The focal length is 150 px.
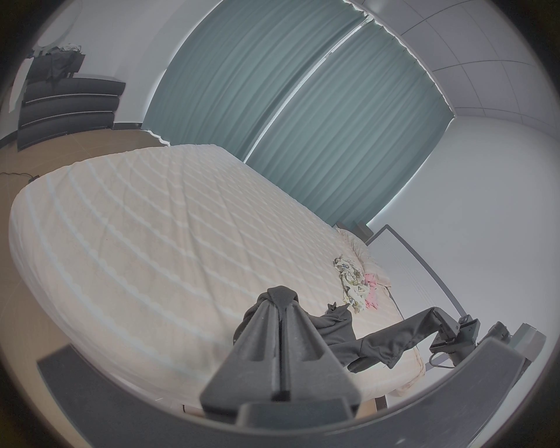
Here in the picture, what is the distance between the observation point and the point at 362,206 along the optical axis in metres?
1.863

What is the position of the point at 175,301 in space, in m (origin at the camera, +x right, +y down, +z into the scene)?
(-0.208, 0.154, 0.244)

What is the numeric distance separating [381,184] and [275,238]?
1.782m

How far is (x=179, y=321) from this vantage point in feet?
0.721

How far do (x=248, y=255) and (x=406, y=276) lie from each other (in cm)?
143.8

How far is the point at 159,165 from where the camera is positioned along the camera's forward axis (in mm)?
498

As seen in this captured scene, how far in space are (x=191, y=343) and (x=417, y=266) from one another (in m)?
1.636

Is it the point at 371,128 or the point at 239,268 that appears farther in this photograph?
the point at 371,128

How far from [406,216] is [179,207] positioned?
204.1 cm

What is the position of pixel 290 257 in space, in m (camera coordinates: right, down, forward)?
(0.045, 0.144, 0.641)

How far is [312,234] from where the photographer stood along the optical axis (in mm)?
1034

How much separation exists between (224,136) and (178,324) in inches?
70.96

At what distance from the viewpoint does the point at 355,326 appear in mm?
531

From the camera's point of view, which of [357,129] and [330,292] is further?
[357,129]

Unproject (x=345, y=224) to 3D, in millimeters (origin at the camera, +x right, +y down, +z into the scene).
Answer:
(921, 14, 2009)

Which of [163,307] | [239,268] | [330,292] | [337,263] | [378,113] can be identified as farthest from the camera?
[378,113]

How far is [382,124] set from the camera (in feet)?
4.418

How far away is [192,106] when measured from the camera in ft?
4.352

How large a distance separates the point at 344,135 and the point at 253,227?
1.543 m

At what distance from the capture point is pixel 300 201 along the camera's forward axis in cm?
186.8

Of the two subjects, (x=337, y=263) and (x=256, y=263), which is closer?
(x=256, y=263)

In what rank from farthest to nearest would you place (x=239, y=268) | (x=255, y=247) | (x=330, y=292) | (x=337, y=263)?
(x=337, y=263) → (x=330, y=292) → (x=255, y=247) → (x=239, y=268)

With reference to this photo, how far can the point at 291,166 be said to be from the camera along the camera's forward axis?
1659 millimetres
